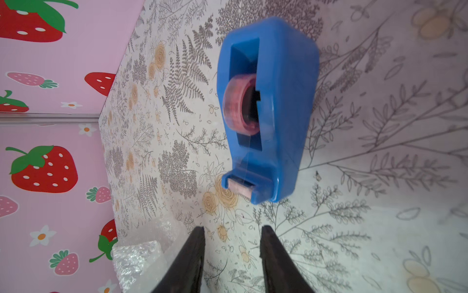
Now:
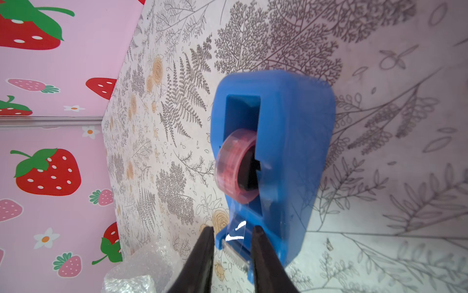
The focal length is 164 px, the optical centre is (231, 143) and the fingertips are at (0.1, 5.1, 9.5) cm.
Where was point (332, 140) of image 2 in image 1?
[318, 86]
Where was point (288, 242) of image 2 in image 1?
[283, 173]
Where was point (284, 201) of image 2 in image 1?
[280, 129]
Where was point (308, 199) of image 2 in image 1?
[300, 140]
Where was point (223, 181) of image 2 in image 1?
[229, 117]
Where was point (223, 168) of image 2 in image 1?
[229, 106]
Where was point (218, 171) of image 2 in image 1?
[225, 110]
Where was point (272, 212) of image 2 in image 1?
[271, 138]
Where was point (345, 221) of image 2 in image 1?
[329, 152]
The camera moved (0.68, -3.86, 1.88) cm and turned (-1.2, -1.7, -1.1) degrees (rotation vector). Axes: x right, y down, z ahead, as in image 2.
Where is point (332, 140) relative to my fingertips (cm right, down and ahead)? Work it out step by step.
Same point in image 1: (318, 86)
Lens distortion: small
With the camera's turn undone = (318, 86) rotated by (1.2, 1.7, 1.1) degrees = (326, 83)
Disparity in y = 83 - 140 = -57 px
Pixels from centre = 83 - 143 = -60 px
Depth = (focal length * move down - pixels from centre * move ahead) / disparity = (164 * (-3.86) - (-60) * 1.88) / (-57) = (-633.04 - (-112.8)) / (-57) = -520.24 / (-57) = 9.1 cm
Right of the camera = (x - centre x) * depth / focal length = (332 - 231) * 9.1 / 164 = 5.6 cm
Down from the camera = (y - centre y) * depth / focal length = (140 - 143) * 9.1 / 164 = -0.2 cm
From the fingertips = (right, down, depth) - fingertips = (5.6, -0.2, 9.1) - (0.1, 5.1, 9.5) = (5.5, -5.3, -0.4) cm
Would closing now pinch that exact spot? no
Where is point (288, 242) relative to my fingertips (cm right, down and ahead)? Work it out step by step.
Same point in image 1: (283, 173)
Lens distortion: small
With the camera's turn undone = (283, 173) rotated by (1.2, 1.7, 1.1) degrees = (288, 171)
Disparity in y = 171 - 242 = -71 px
Pixels from centre = 171 - 143 = 28 px
Depth = (focal length * move down - pixels from centre * move ahead) / disparity = (164 * (-3.86) - 28 * 1.88) / (-71) = (-633.04 - 52.64) / (-71) = -685.68 / (-71) = 9.7 cm
Right of the camera ~ 3.4 cm
Down from the camera ~ 5.4 cm
From the fingertips = (right, down, depth) - fingertips = (3.4, 5.4, 9.7) - (0.1, 5.1, 9.5) = (3.3, 0.3, 0.2) cm
Would closing now pinch that exact spot? maybe
